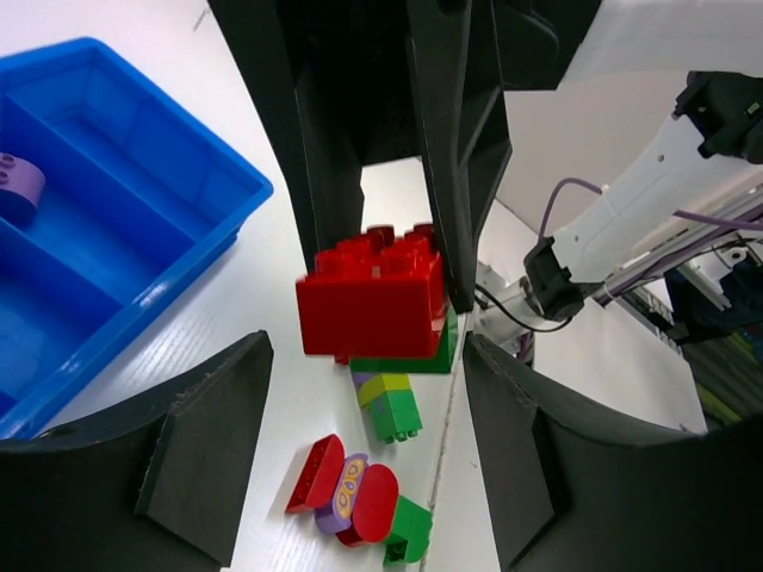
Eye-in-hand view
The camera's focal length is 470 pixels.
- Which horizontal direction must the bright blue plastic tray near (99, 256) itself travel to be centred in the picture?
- Right.
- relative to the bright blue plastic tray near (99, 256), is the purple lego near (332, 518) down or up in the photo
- Down.
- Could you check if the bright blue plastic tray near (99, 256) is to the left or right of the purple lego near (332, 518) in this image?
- Left.
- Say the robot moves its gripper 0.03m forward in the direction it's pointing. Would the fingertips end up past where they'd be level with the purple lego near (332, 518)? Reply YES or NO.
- YES.
